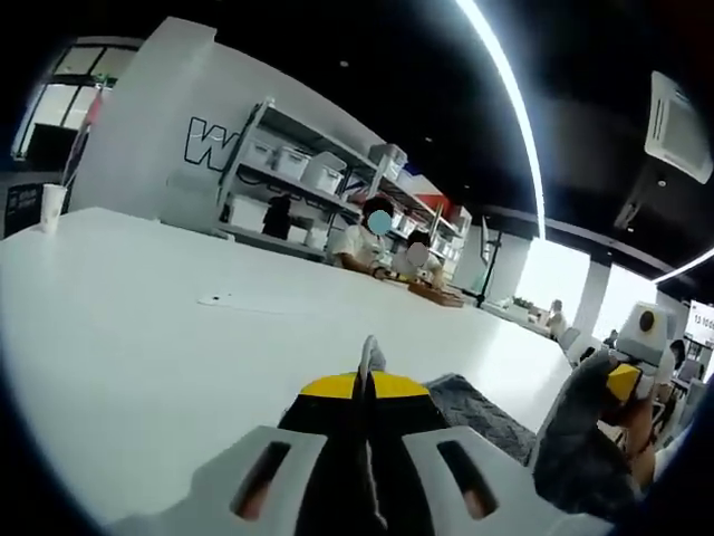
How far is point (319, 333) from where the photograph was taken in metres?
0.347

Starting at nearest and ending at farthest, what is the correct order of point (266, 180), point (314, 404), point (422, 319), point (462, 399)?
point (314, 404) → point (462, 399) → point (422, 319) → point (266, 180)

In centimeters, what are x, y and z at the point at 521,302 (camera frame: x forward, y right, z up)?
(318.1, 261.8, -56.7)

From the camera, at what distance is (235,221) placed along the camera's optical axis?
1872mm

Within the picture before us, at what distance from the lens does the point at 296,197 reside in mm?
2652

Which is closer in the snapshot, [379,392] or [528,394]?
[379,392]

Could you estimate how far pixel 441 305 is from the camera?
1177mm

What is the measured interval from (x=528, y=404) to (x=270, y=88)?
3.106 meters

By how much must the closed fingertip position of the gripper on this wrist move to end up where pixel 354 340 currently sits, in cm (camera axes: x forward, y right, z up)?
(24.8, -0.9, -6.8)

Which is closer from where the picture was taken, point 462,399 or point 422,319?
point 462,399

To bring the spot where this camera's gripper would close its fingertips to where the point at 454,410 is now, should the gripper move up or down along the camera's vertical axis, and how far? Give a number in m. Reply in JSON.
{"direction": "down", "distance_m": 0.103}

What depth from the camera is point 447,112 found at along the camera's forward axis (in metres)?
2.285

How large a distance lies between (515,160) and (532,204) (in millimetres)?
1497

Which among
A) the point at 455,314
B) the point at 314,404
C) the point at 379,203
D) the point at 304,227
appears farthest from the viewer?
the point at 304,227

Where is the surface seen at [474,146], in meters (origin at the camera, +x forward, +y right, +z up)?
(2.785, 1.628, 1.727)

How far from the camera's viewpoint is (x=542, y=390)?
0.343m

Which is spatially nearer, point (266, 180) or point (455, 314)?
point (455, 314)

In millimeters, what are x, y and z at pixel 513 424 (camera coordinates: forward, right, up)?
(181, 174, -180)

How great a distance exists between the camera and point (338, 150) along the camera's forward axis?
7.514 feet

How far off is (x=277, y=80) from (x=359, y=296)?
107.98 inches

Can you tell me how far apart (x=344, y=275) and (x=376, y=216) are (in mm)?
841

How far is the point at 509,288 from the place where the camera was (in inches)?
190.76

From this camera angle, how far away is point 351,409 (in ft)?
0.238

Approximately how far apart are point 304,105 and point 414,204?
2123mm

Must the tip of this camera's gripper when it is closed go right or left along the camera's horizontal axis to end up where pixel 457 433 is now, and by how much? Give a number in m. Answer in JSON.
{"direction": "right", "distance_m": 0.031}

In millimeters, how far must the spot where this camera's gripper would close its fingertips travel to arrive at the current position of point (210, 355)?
161

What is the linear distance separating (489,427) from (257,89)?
300.4cm
